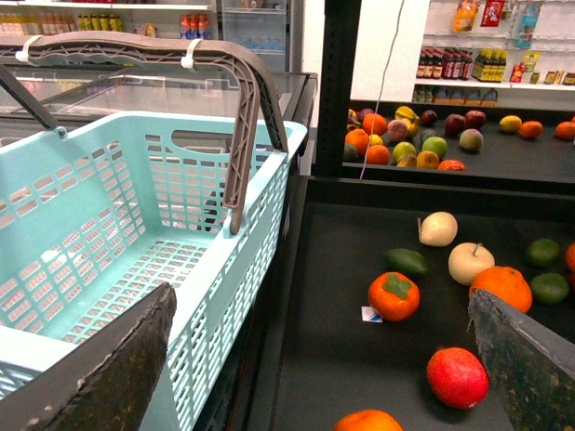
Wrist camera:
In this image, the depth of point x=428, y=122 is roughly 1606 mm.
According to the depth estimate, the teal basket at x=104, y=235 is 482 mm from the camera.
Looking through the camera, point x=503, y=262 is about 798 mm away.
